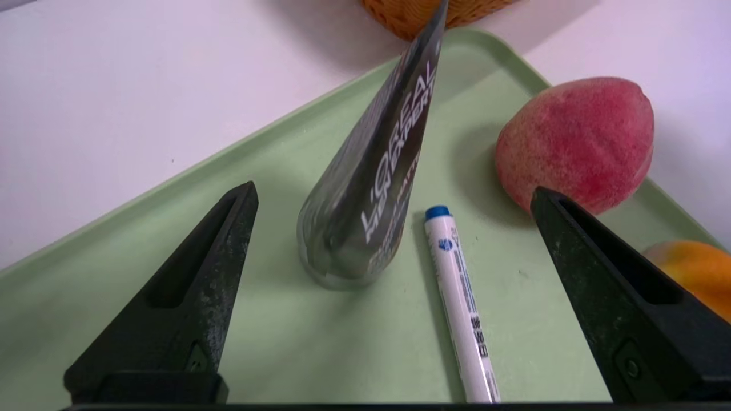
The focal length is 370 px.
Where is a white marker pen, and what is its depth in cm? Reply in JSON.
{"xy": [445, 246], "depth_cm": 18.9}
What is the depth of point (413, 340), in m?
0.185
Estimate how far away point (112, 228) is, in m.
0.181
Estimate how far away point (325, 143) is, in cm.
22.0
